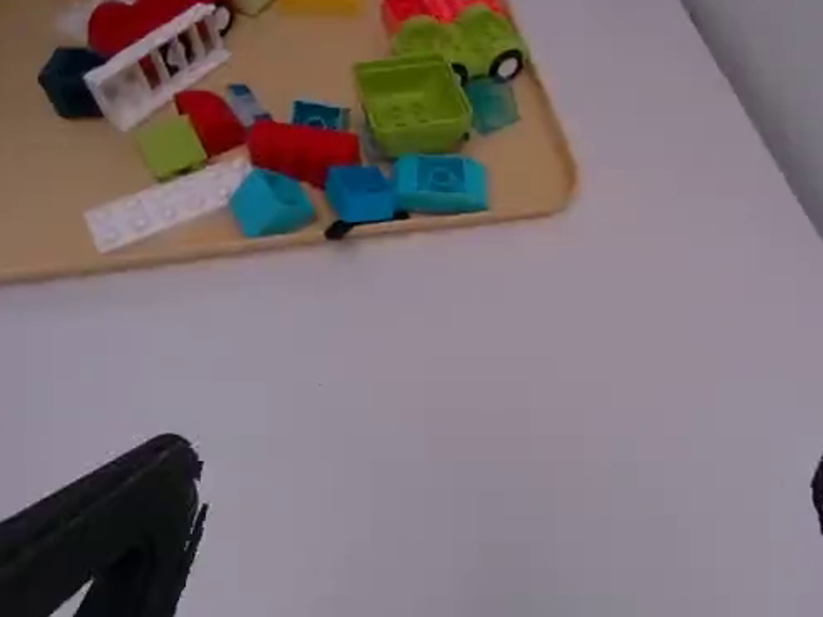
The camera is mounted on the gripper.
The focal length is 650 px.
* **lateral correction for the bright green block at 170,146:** left
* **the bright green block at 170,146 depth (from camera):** 39 cm
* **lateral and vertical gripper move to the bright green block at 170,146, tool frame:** left by 21 cm / down by 5 cm
